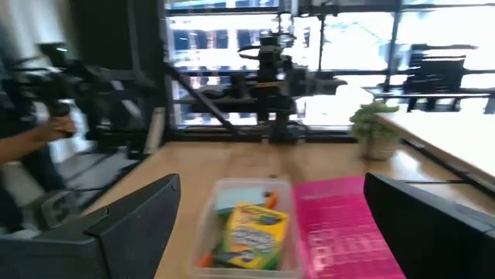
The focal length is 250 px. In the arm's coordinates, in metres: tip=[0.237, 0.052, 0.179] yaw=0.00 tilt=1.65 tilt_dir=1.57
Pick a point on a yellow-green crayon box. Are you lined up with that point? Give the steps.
Yellow-green crayon box: at (257, 225)
Spot straight below the gripper: below the picture
Gap right in the picture: about -0.004 m
Gap up in the picture: about 0.180 m
Picture right, in the arm's axes = (cos(yaw), sin(yaw)) = (cos(0.00), sin(0.00)) = (1.000, 0.000)
Picture up, in the arm's axes = (-sin(yaw), cos(yaw)) = (0.000, 1.000)
Move = gap right * picture right + gap up * picture up = -0.004 * (1.000, 0.000) + 0.180 * (0.000, 1.000) = (-0.004, 0.180) m
Goal = tip + move = (0.237, 0.052) + (-0.004, 0.180) = (0.233, 0.232) m
Length of the move = sqrt((-0.004)^2 + 0.180^2) = 0.180 m
Lined up (within 0.02 m)? 0.180 >= 0.02, so no
